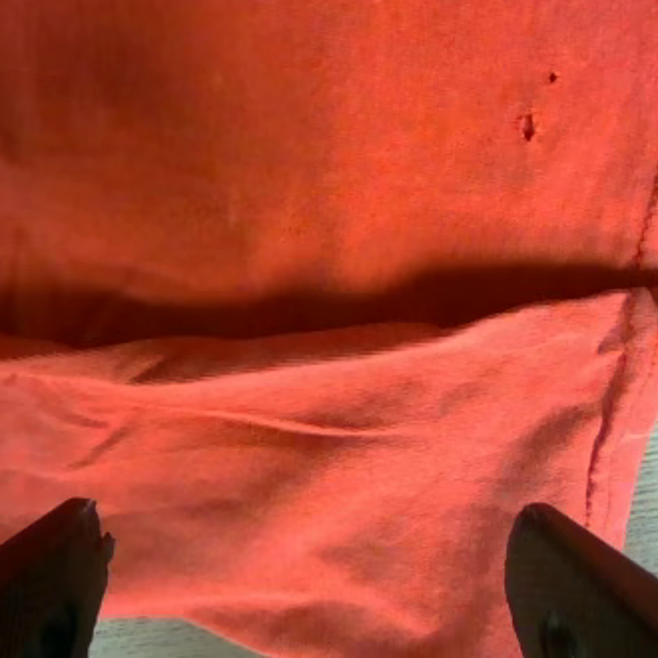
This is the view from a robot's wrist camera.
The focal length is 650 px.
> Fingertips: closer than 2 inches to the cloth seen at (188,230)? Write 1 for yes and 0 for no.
0
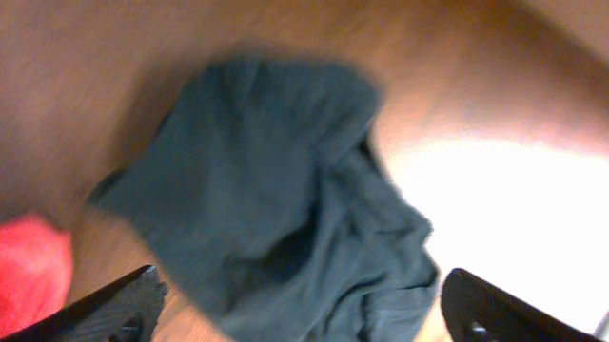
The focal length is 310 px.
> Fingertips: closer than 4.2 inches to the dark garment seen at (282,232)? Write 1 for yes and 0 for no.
0
